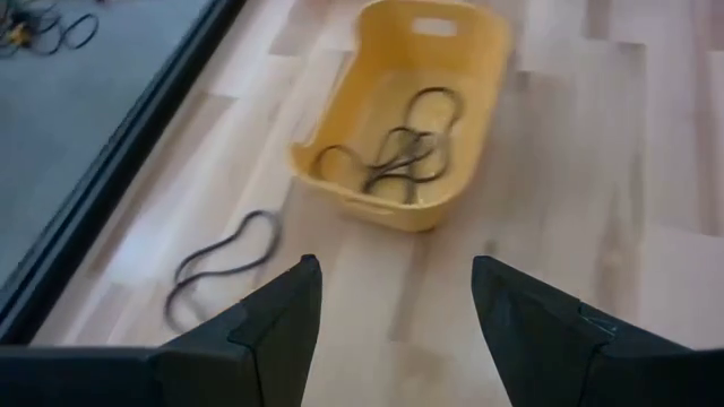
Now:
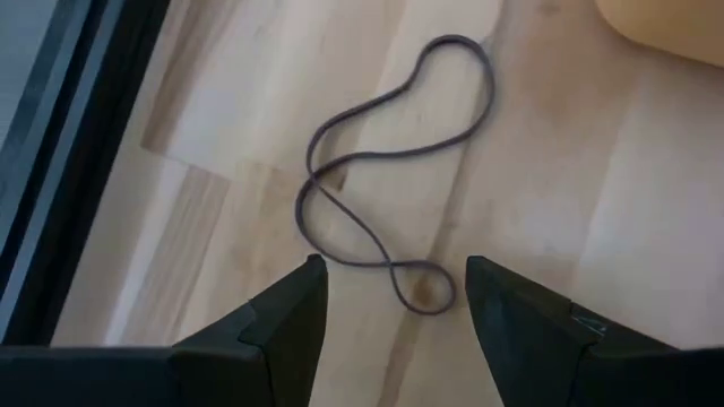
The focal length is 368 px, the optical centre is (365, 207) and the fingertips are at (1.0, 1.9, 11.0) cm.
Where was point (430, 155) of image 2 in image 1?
[241, 273]
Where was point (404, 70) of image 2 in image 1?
[235, 227]
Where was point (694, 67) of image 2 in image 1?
[376, 226]
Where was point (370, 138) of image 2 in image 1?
[212, 264]
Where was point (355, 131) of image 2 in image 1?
[205, 261]
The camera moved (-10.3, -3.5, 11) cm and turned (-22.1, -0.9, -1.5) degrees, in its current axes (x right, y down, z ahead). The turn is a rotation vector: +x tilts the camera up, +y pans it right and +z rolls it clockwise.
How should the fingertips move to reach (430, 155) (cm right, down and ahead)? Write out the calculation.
Same point in image 1: (241, 273)
Lens distortion: small
Without the rotation = (241, 273) rotated by (22.1, 0.9, 1.5) degrees = (247, 126)
Shift in x = 247 - 430 = -183 px
Pixels from centre = 247 - 365 = -118 px
Depth = (focal length * move right - pixels from centre * move ahead) / shift = (368 * (-10.3) - (-118) * 11) / (-183) = (-3790.4 - (-1298)) / (-183) = -2492.4 / (-183) = 13.6 cm
Right of the camera = (x - centre x) * depth / focal length = (430 - 365) * 13.6 / 368 = 2.4 cm
Down from the camera = (y - centre y) * depth / focal length = (155 - 207) * 13.6 / 368 = -1.9 cm
Offset = (right, down, depth) - fingertips = (2.4, -1.9, 13.6) - (1.0, 1.9, 11.0) = (1.4, -3.8, 2.6) cm
Between the fingers? no
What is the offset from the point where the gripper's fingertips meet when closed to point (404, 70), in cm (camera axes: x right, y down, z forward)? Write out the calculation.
Same point in image 1: (235, 227)
Lens distortion: small
Without the rotation = (235, 227) rotated by (22.1, 0.9, 1.5) degrees = (236, 77)
Shift in x = 236 - 404 = -168 px
Pixels from centre = 236 - 365 = -129 px
Depth = (focal length * move right - pixels from centre * move ahead) / shift = (368 * (-10.3) - (-129) * 11) / (-168) = (-3790.4 - (-1419)) / (-168) = -2371.4 / (-168) = 14.1 cm
Right of the camera = (x - centre x) * depth / focal length = (404 - 365) * 14.1 / 368 = 1.5 cm
Down from the camera = (y - centre y) * depth / focal length = (70 - 207) * 14.1 / 368 = -5.2 cm
Offset = (right, down, depth) - fingertips = (1.5, -5.2, 14.1) - (1.0, 1.9, 11.0) = (0.5, -7.1, 3.1) cm
Between the fingers? no
